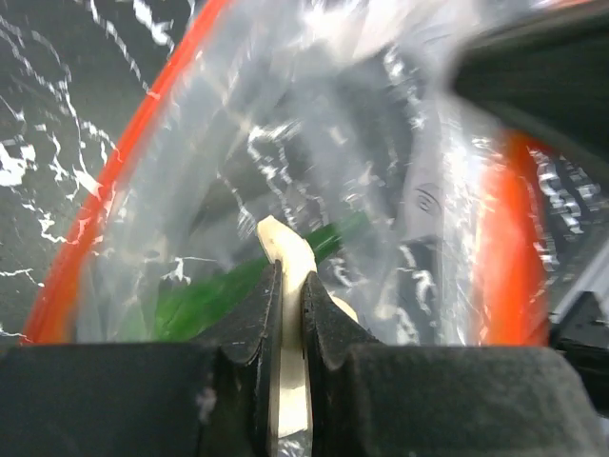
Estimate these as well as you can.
Q1. Compare pixel (594, 294) with pixel (573, 140): which one is closer to the camera?
A1. Pixel (573, 140).

Q2. Could you work out the distance between pixel (253, 185) and pixel (594, 294)?
A2. Roughly 40.7 cm.

Q3. Quick check: how far is pixel (20, 241) from pixel (190, 194)?
A3. Roughly 9.1 cm.

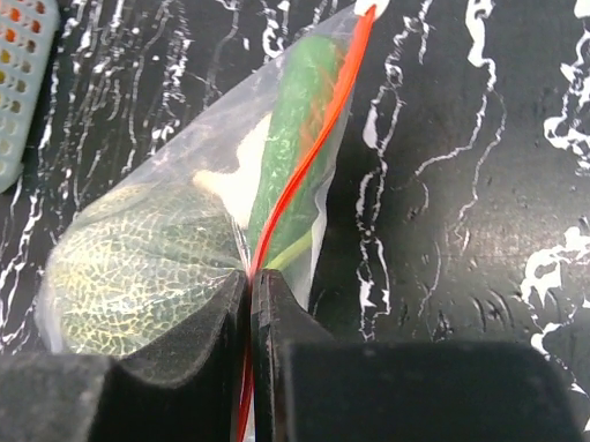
Q4. Compare pixel (62, 115) with pixel (538, 293): which one is closer to the camera?
A4. Pixel (538, 293).

Q5. Could you work out the distance between pixel (538, 293) and pixel (404, 246)?
A5. Roughly 7.1 cm.

Q6. Quick check: how far is pixel (46, 256) from pixel (15, 196)?
A6. Roughly 10.1 cm.

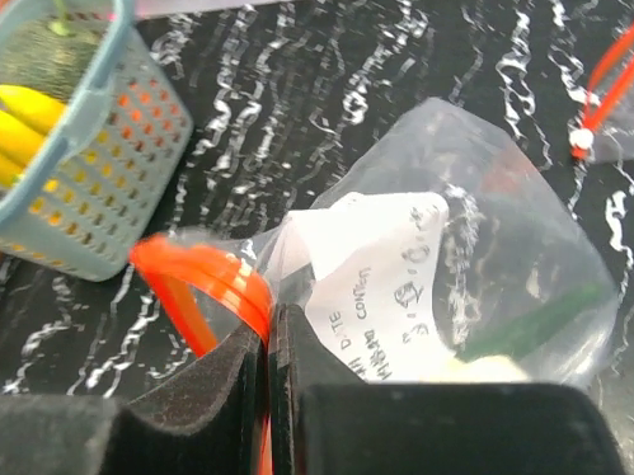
Q7. Compare pixel (273, 40) with pixel (491, 389): which one is closer to the camera?
A7. Pixel (491, 389).

Q8. Could you work out the distance between pixel (170, 174) and pixel (362, 43)?
A8. Roughly 26.7 cm.

Q9. Quick check: how far is pixel (126, 177) from pixel (66, 20)?
A9. Roughly 19.2 cm.

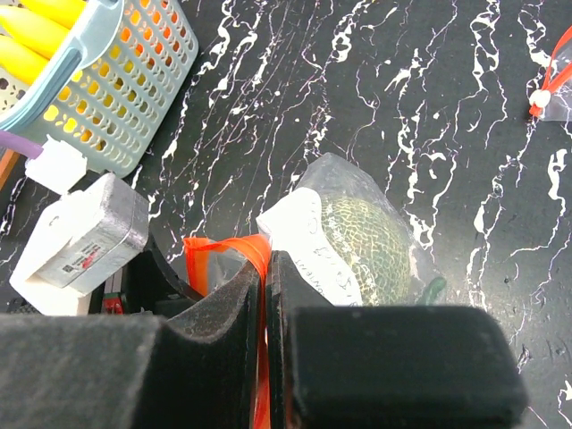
Q10. Compare pixel (318, 35) with pixel (92, 122): which one is closer to the camera?
A10. Pixel (92, 122).

Q11. Could you work out the distance between pixel (92, 122) and pixel (222, 318)?
A11. Roughly 36.3 cm.

Q12. Quick check: how far is pixel (231, 287) from pixel (146, 34)?
A12. Roughly 38.6 cm.

